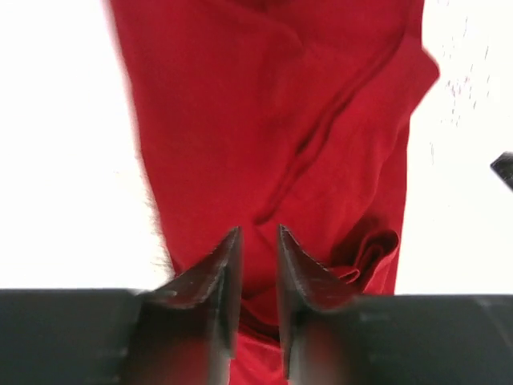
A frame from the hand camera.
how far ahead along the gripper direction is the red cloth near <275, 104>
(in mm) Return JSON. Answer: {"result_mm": 103}
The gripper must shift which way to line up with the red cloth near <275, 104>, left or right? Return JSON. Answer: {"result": "right"}
